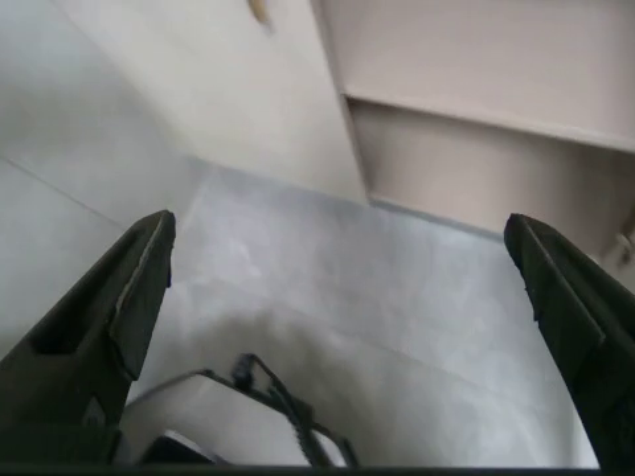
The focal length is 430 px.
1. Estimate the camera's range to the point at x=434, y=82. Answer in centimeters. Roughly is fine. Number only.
49
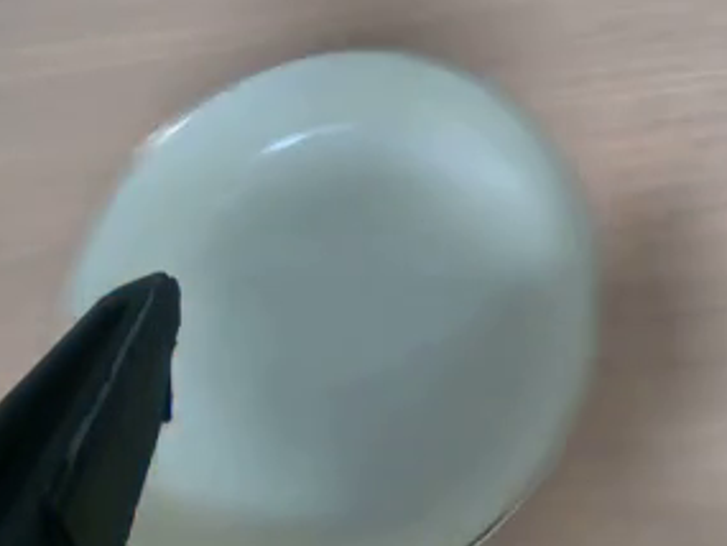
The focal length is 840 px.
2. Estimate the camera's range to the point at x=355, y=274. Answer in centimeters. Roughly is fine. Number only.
23
